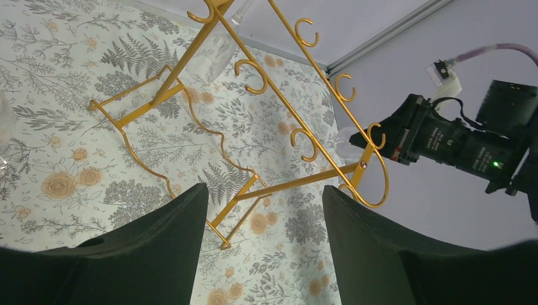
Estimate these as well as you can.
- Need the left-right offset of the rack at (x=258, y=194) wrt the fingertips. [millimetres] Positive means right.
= -18
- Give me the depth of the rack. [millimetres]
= 469
